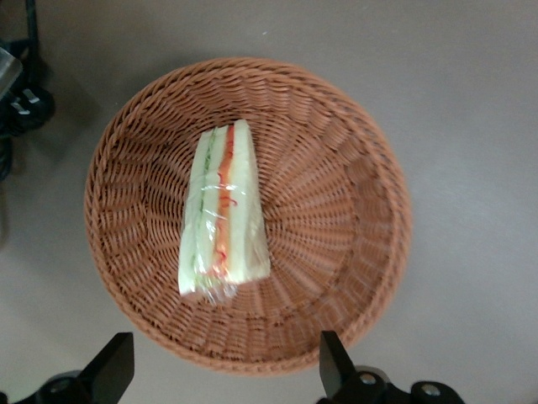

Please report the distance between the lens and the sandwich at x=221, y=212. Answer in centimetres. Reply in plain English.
Its depth is about 24.0 cm.
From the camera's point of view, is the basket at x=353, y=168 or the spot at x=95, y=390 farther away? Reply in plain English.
The basket at x=353, y=168.
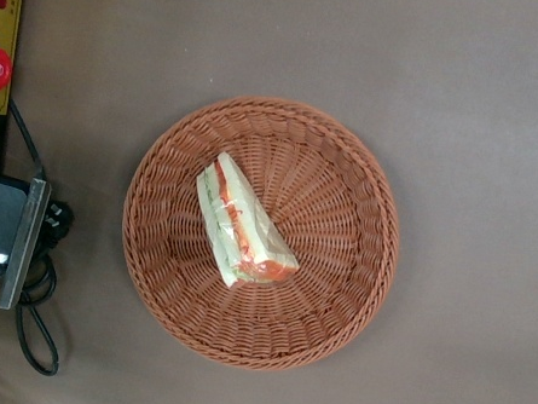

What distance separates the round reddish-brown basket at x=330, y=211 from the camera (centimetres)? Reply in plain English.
Approximately 52.6 cm.
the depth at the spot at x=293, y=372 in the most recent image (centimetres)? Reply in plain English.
The camera is 56.9 cm from the spot at x=293, y=372 in the most recent image.
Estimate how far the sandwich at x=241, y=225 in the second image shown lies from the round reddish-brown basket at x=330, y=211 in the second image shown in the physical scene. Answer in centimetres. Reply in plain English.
Straight line: 12.5 cm.
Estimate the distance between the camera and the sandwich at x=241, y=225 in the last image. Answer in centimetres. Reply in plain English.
Estimated at 44.7 cm.
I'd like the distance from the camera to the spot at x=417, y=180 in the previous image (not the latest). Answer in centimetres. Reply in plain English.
It's about 31.6 cm away.
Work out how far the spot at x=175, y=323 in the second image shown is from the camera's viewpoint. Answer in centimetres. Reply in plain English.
It's roughly 52.8 cm from the lens.
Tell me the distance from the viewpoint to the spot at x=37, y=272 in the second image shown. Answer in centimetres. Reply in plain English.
It's roughly 59.3 cm from the lens.
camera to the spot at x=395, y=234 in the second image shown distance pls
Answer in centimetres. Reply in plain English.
The camera is 47.6 cm from the spot at x=395, y=234 in the second image shown.
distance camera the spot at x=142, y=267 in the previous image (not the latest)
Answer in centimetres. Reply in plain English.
The spot at x=142, y=267 in the previous image (not the latest) sits about 34.4 cm away.
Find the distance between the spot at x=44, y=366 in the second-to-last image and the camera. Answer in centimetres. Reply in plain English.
42.2 cm.
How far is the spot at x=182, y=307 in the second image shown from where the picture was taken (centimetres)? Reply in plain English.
About 54.3 cm from the camera.
